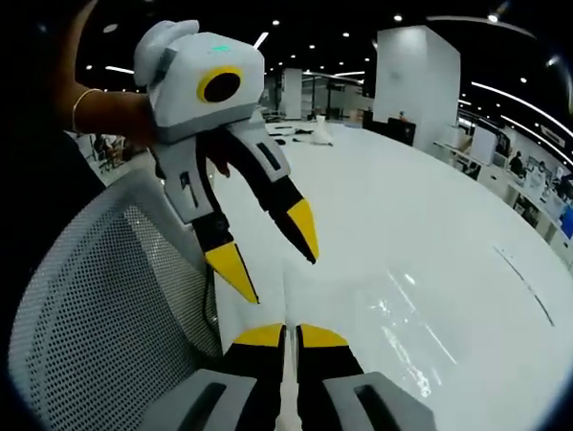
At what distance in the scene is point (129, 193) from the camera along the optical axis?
18.3 cm

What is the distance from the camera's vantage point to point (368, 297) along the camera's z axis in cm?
22.1

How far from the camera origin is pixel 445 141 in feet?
5.731

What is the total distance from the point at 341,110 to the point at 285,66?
1.986 meters

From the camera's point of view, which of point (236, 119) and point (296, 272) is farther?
point (296, 272)

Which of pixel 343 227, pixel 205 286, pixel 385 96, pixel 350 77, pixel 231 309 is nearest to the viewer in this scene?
pixel 231 309

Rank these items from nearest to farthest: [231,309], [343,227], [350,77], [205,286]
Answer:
[231,309]
[205,286]
[343,227]
[350,77]

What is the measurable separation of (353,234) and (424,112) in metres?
2.509

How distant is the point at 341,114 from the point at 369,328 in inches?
219.93

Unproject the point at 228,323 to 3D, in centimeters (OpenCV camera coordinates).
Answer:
(-6.4, 11.6, 19.0)

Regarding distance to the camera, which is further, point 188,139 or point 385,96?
point 385,96

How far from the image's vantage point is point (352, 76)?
4.287m

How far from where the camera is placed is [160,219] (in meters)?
0.217

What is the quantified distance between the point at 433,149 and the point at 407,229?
2.372 metres

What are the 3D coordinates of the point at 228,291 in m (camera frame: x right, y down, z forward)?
(-0.071, 0.092, 0.226)

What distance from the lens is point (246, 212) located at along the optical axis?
0.373 meters

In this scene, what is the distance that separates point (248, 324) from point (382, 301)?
16.2cm

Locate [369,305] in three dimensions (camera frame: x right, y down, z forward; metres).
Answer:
(0.100, 0.107, 0.210)

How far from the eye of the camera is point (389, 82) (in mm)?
2050

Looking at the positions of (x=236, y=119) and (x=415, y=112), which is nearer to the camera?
(x=236, y=119)

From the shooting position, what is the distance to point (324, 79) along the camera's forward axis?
4551mm

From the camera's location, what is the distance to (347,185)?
0.488 metres

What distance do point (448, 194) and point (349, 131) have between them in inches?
36.28
